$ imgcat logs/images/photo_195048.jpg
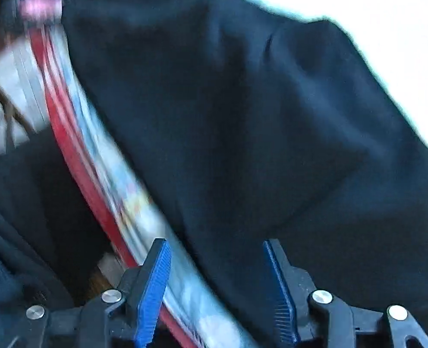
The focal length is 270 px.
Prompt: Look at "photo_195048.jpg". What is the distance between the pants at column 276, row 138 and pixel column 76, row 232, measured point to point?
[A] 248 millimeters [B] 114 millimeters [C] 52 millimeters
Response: [A] 248 millimeters

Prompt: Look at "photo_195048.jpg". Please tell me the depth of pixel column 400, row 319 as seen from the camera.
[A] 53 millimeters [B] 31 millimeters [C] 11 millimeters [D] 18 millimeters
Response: [A] 53 millimeters

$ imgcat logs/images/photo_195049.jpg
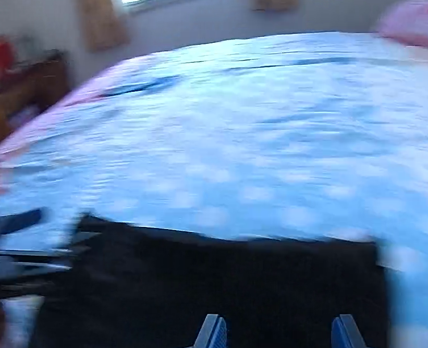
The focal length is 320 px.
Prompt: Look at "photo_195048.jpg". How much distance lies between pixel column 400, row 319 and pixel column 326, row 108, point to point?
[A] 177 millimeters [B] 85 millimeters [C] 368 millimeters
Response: [A] 177 millimeters

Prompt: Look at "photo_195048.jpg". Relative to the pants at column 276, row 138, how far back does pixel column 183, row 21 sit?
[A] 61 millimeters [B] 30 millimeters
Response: [A] 61 millimeters

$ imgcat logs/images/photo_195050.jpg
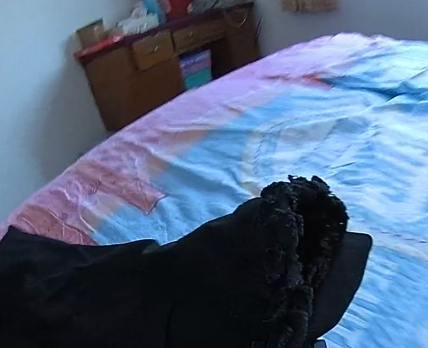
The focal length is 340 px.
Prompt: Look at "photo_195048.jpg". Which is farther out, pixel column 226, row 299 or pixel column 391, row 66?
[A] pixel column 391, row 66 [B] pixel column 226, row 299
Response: [A] pixel column 391, row 66

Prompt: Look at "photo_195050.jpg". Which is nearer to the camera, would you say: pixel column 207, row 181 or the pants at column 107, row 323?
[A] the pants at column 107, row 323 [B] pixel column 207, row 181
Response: [A] the pants at column 107, row 323

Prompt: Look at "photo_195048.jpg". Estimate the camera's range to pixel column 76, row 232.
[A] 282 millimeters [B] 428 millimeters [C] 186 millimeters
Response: [A] 282 millimeters

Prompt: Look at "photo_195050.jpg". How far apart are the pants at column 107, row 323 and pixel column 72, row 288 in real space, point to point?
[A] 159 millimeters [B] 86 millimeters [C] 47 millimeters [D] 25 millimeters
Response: [C] 47 millimeters

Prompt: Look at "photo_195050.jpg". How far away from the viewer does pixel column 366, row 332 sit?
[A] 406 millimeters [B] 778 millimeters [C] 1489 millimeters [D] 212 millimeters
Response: [D] 212 millimeters

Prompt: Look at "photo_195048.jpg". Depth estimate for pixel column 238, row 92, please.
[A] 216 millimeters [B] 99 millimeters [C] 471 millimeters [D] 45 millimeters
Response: [A] 216 millimeters

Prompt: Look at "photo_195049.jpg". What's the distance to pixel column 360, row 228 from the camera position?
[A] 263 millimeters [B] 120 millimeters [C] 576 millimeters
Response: [A] 263 millimeters

